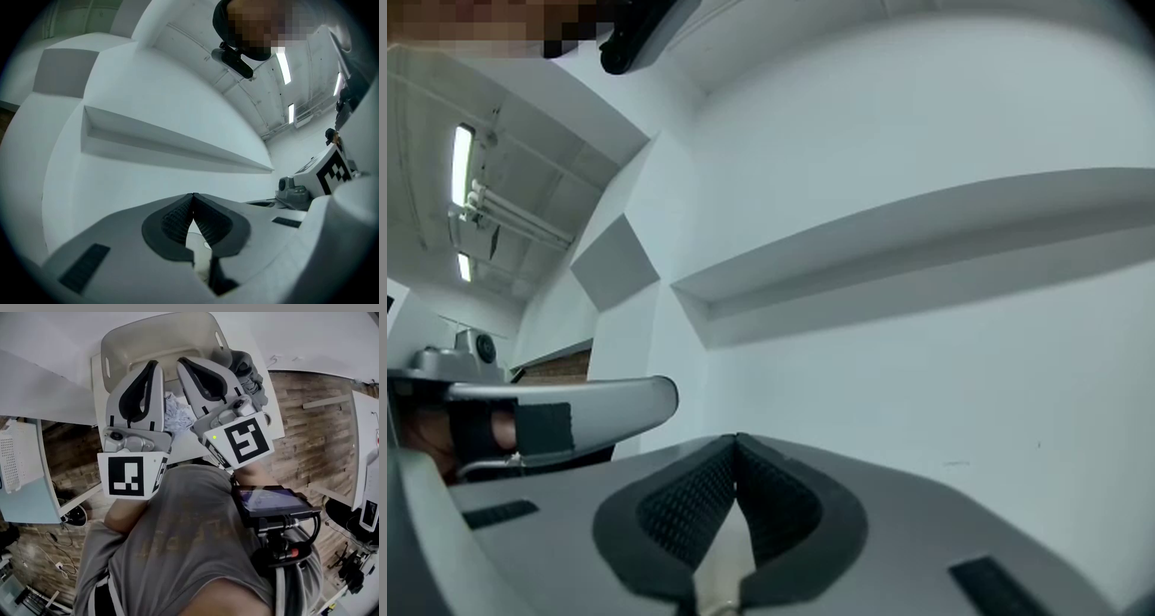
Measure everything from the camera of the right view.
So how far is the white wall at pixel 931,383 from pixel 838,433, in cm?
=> 19.1 centimeters.
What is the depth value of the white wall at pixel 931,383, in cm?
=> 35.4 centimeters.
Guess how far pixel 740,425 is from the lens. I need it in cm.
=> 48.2 centimeters.
